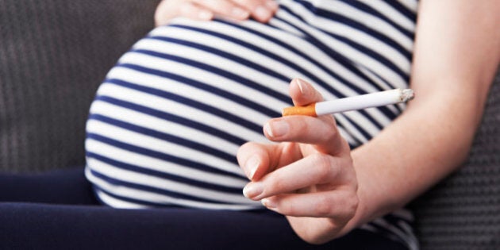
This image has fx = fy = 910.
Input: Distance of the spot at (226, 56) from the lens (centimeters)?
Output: 80.0 cm.
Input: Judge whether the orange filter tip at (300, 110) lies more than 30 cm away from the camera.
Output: Yes.
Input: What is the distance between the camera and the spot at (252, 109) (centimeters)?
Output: 76.6 cm.
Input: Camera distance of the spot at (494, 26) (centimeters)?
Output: 76.0 cm.
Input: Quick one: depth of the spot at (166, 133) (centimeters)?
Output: 77.3 cm.
